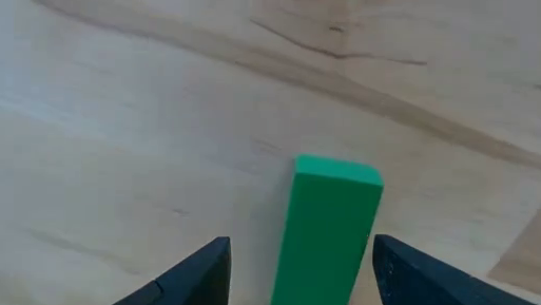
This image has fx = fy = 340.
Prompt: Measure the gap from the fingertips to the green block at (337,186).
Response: Roughly 1 in.

